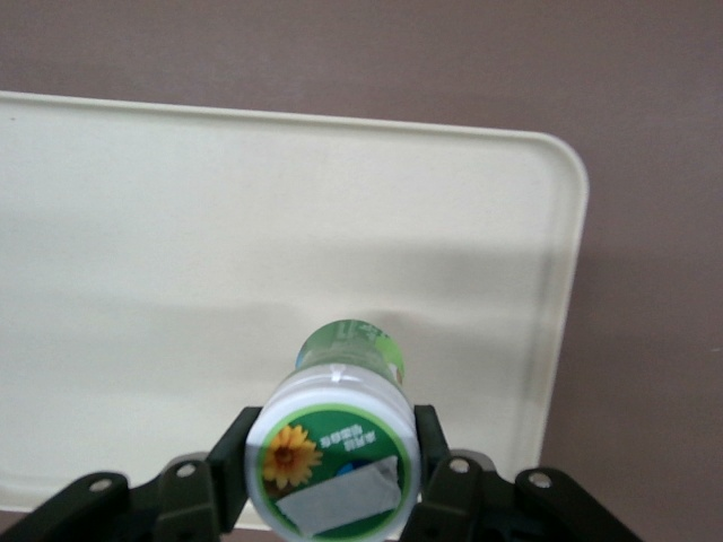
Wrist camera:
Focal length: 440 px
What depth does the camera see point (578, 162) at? approx. 9.4 in
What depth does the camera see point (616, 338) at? approx. 10.7 in
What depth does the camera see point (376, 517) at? approx. 5.1 in
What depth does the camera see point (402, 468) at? approx. 5.1 in
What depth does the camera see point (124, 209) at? approx. 10.1 in
